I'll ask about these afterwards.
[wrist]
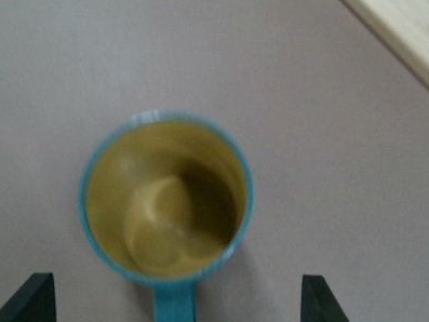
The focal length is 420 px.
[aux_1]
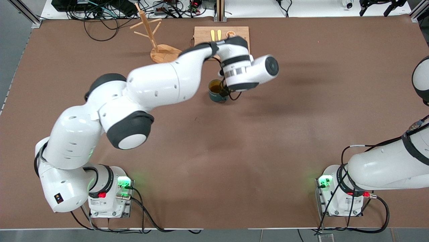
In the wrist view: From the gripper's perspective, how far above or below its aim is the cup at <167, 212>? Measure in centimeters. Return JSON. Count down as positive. {"down_cm": -0.2}
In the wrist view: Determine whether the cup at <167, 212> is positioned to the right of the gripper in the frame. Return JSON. {"answer": false}
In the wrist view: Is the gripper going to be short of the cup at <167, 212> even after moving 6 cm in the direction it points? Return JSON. {"answer": true}
